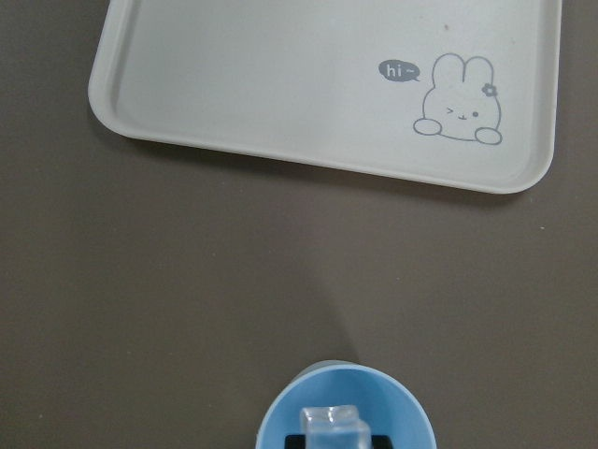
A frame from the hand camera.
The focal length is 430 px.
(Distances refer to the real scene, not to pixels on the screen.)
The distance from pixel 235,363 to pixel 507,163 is 220 millimeters.
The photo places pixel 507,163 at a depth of 289 millimeters.
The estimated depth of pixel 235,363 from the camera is 268 millimeters.
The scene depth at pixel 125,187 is 285 millimeters.
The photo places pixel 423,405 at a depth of 264 millimeters.
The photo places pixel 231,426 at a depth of 262 millimeters.
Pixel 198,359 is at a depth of 268 millimeters.
